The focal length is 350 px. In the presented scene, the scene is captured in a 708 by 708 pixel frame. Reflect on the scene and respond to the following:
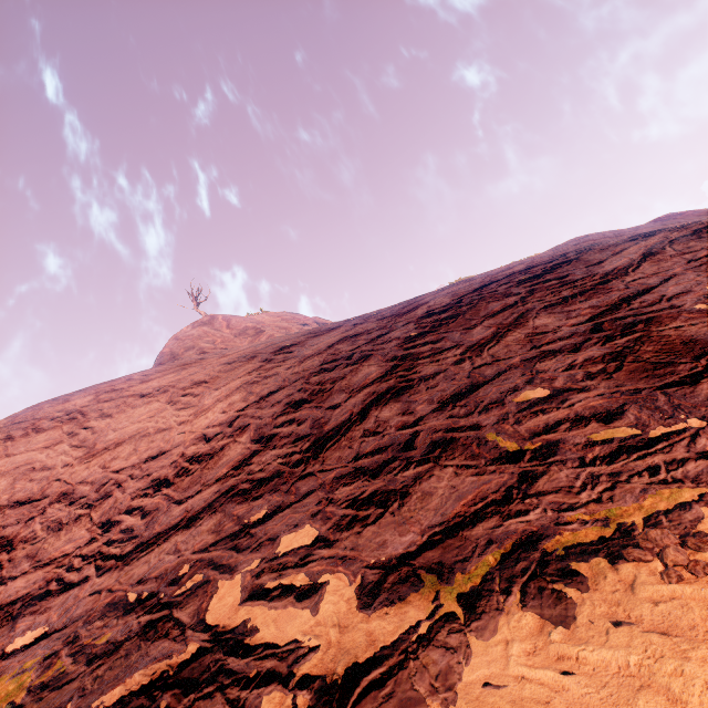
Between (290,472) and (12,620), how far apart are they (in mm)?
4120

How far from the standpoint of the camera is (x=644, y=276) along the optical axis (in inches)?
227

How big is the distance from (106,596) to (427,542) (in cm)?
421

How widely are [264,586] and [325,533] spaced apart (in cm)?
70

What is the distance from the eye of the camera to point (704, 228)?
6578mm

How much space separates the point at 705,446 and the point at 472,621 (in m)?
2.01

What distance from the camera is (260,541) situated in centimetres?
396

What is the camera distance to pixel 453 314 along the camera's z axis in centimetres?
805

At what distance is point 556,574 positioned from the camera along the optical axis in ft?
6.59

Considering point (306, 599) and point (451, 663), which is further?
point (306, 599)

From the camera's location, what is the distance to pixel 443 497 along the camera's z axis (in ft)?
10.7

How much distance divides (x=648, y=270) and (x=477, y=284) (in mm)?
4075

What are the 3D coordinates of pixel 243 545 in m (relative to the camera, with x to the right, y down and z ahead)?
(-1.26, 2.19, 4.05)

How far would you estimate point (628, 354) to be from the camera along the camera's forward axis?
3971mm

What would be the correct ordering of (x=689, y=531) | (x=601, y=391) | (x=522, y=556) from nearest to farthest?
1. (x=689, y=531)
2. (x=522, y=556)
3. (x=601, y=391)

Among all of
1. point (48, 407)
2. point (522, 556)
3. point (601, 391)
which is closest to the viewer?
point (522, 556)

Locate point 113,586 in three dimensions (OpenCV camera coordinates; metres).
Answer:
(-3.06, 2.97, 4.51)

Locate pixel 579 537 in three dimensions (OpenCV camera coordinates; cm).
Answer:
(142, 115, 223)

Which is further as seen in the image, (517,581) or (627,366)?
(627,366)

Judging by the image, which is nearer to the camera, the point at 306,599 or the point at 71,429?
the point at 306,599

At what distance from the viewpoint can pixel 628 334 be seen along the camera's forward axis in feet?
14.3

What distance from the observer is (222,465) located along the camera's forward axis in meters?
6.53

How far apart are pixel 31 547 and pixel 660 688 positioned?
895 centimetres
